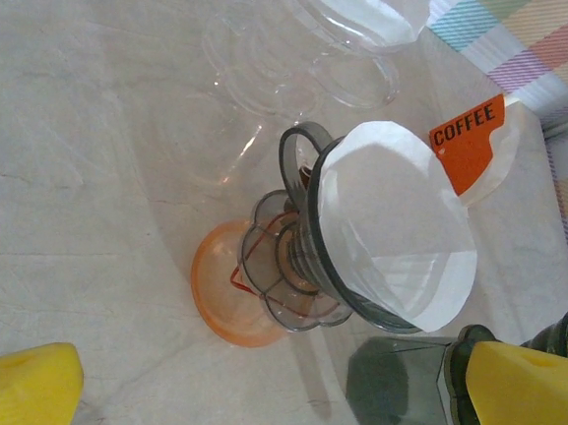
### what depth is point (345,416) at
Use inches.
approximately 13.5 in

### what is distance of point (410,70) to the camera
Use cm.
approximately 60.4 cm

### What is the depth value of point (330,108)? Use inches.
approximately 18.3 in

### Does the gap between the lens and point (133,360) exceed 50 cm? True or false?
false

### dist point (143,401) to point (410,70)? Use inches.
approximately 22.5 in

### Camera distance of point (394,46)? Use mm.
approximately 198 mm

